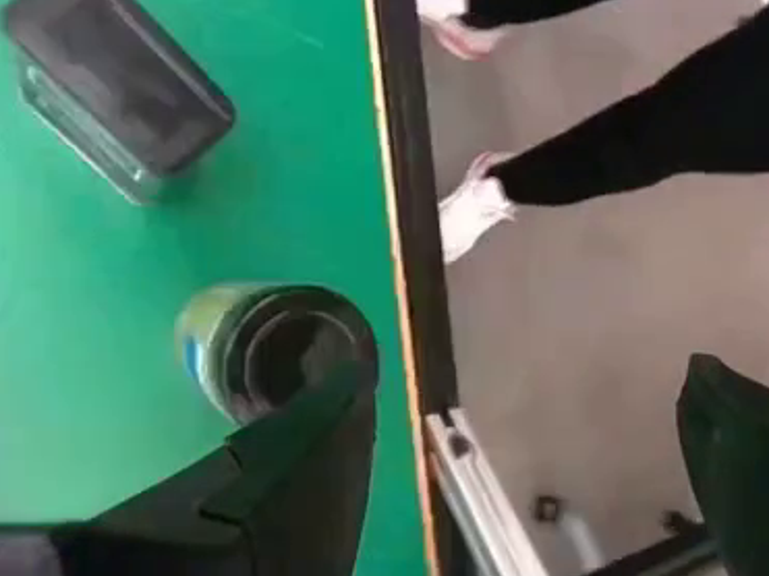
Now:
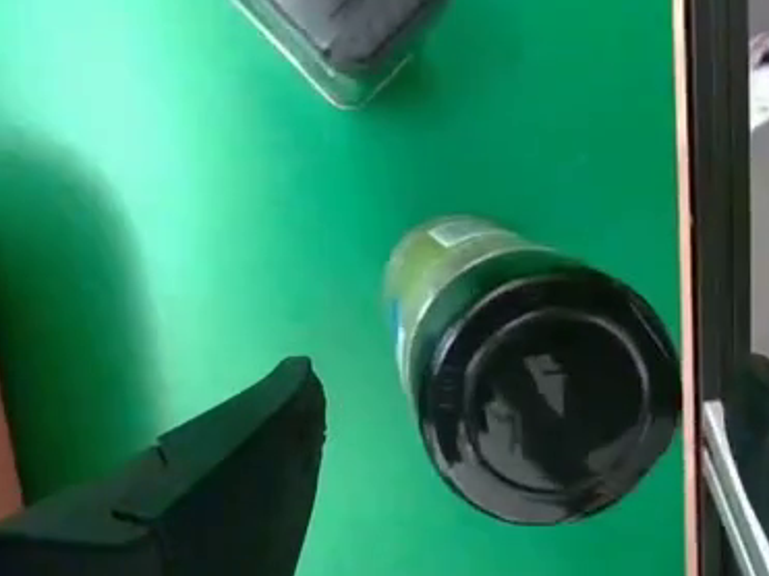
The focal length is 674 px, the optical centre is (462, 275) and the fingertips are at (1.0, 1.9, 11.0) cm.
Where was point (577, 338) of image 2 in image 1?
[316, 330]
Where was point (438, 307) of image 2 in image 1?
[225, 321]
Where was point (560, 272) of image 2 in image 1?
[300, 288]
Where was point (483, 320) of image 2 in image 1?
[254, 321]
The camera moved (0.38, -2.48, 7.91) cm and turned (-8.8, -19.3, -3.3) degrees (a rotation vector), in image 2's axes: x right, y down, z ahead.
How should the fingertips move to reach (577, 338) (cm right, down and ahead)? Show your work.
Same point in image 1: (316, 330)
Lens distortion: small
Without the rotation = (316, 330) rotated by (8.8, 19.3, 3.3) degrees = (546, 223)
Shift in y = 223 - 338 = -115 px
Pixels from centre = 223 - 275 = -52 px
Depth = (focal length * move down - pixels from centre * move ahead) / shift = (674 * (-2.48) - (-52) * 7.91) / (-115) = (-1671.52 - (-411.32)) / (-115) = -1260.2 / (-115) = 11.0 cm
Right of the camera = (x - centre x) * depth / focal length = (577 - 462) * 11.0 / 674 = 1.9 cm
Down from the camera = (y - centre y) * depth / focal length = (338 - 275) * 11.0 / 674 = 1.0 cm
Offset = (right, down, depth) - fingertips = (1.9, 1.0, 11.0) - (1.0, 1.9, 11.0) = (0.9, -0.9, 0.0) cm
Between the fingers? yes
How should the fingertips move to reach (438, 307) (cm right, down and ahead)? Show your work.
Same point in image 1: (225, 321)
Lens distortion: small
Without the rotation = (225, 321) rotated by (8.8, 19.3, 3.3) degrees = (462, 210)
Shift in y = 210 - 307 = -97 px
Pixels from centre = 210 - 275 = -65 px
Depth = (focal length * move down - pixels from centre * move ahead) / shift = (674 * (-2.48) - (-65) * 7.91) / (-97) = (-1671.52 - (-514.15)) / (-97) = -1157.37 / (-97) = 11.9 cm
Right of the camera = (x - centre x) * depth / focal length = (438 - 462) * 11.9 / 674 = -0.4 cm
Down from the camera = (y - centre y) * depth / focal length = (307 - 275) * 11.9 / 674 = 0.6 cm
Offset = (right, down, depth) - fingertips = (-0.4, 0.6, 11.9) - (1.0, 1.9, 11.0) = (-1.4, -1.3, 0.9) cm
Between the fingers? maybe
